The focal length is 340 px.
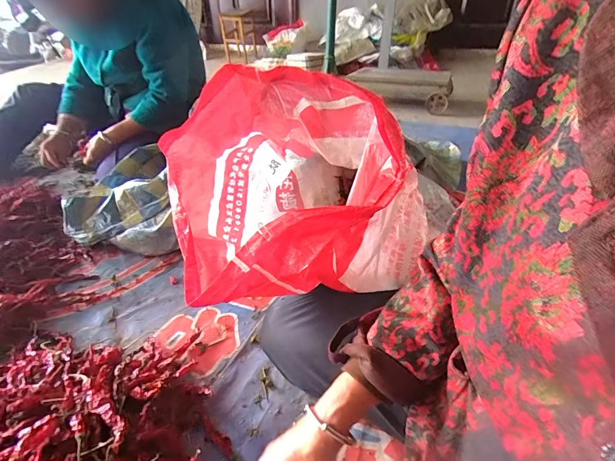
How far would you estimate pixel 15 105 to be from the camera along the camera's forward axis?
118.8 cm

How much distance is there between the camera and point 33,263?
733 millimetres

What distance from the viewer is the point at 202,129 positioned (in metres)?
0.540

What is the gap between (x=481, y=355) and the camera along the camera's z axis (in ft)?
0.743

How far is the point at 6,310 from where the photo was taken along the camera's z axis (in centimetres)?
59.8

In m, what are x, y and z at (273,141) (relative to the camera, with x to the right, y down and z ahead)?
(-0.061, -0.159, 0.609)

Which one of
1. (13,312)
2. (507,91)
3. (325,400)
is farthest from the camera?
(13,312)

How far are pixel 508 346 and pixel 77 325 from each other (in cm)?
71.0

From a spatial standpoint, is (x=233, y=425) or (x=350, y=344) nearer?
(x=350, y=344)

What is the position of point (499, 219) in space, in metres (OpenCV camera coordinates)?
(0.129, -0.007, 0.229)

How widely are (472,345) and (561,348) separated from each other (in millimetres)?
79

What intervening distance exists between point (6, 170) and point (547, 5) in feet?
5.719

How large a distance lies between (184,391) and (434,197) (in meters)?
0.708

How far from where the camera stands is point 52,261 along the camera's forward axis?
29.62 inches

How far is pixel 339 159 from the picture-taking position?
22.49 inches

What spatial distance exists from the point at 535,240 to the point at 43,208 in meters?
1.119

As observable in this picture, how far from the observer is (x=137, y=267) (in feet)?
2.509

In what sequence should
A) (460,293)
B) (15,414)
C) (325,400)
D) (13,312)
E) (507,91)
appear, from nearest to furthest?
(507,91) → (460,293) → (325,400) → (15,414) → (13,312)

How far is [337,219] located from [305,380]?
0.234m

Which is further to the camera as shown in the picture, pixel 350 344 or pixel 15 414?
pixel 15 414

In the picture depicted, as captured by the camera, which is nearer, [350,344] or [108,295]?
[350,344]

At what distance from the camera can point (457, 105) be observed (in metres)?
1.857

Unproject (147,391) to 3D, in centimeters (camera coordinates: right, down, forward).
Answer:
(-21.3, 21.4, 45.4)
